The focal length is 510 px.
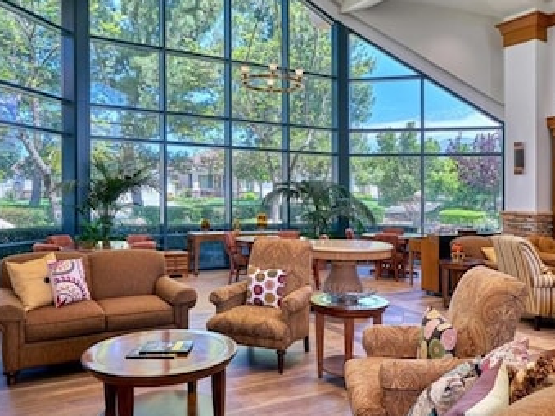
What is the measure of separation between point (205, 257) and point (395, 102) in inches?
190

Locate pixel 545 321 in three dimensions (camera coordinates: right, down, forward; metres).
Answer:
(3.01, 1.27, 5.56)

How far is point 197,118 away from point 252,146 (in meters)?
1.21

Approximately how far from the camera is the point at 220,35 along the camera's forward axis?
9371 millimetres

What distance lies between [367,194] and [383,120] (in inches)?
60.3

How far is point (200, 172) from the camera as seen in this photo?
366 inches

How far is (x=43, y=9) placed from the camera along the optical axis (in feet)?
24.1

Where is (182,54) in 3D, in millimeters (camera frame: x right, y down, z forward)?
(-1641, -2682, 8975)

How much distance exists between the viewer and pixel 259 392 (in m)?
3.63

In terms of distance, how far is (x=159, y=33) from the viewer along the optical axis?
873 centimetres

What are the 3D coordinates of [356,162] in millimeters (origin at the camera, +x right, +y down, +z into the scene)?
(1640, -933, 10427)

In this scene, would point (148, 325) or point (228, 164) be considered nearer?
point (148, 325)

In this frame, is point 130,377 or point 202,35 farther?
point 202,35

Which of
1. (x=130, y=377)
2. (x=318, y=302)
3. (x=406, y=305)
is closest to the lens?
(x=130, y=377)

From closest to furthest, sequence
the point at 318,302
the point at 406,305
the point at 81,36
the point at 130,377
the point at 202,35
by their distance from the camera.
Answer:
the point at 130,377 < the point at 318,302 < the point at 406,305 < the point at 81,36 < the point at 202,35

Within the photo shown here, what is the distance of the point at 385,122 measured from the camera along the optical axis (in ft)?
33.5

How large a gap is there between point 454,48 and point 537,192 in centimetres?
324

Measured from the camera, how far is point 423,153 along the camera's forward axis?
393 inches

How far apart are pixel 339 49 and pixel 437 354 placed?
8616 mm

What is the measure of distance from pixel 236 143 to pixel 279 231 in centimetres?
197

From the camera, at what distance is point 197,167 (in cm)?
926

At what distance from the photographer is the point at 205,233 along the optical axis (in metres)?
8.88

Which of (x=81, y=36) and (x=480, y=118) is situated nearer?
(x=81, y=36)
